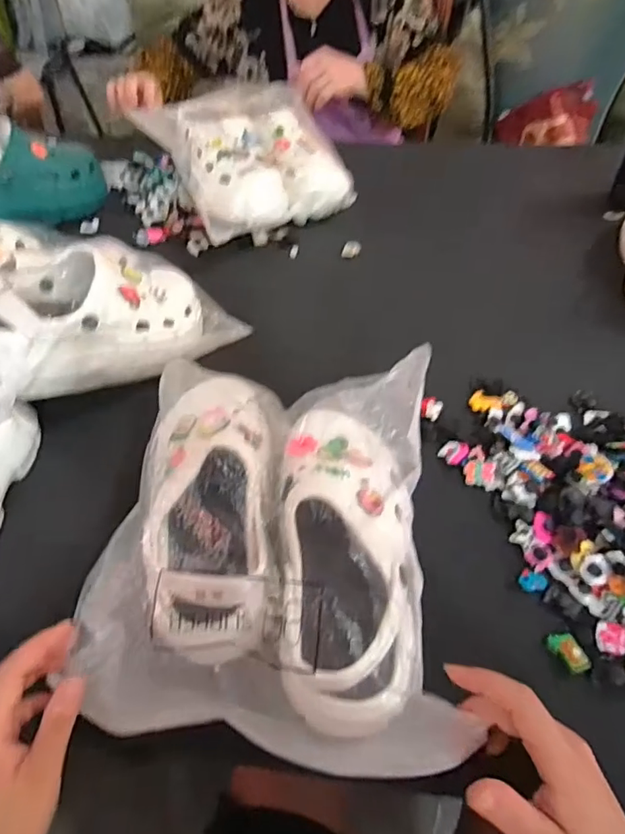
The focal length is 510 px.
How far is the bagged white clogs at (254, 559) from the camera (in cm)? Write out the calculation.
Edge pixels: (415, 348), (415, 778)
Real span ≈ 33.4 cm
Apparent span = 778 - 348 = 430 px
Depth = focal length * real span / apparent span = 510 * 33.4 / 430 = 39.6 cm
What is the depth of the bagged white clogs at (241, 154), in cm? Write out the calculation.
Edge pixels: (128, 117), (355, 198)
Real span ≈ 38.4 cm
Apparent span = sqrt((355 - 128)^2 + (198 - 117)^2) = 241 px
Depth = focal length * real span / apparent span = 510 * 38.4 / 241 = 81.3 cm
